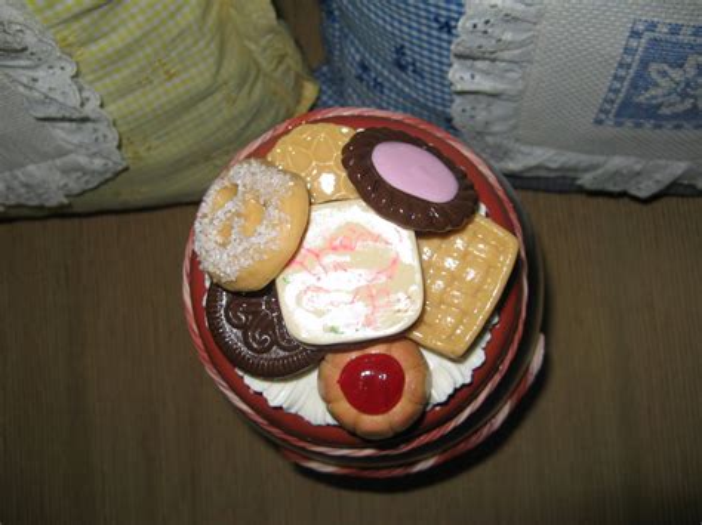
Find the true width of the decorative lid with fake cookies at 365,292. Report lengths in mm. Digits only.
156
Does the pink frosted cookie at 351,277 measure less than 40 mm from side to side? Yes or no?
no
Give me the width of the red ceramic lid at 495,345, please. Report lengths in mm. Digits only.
155
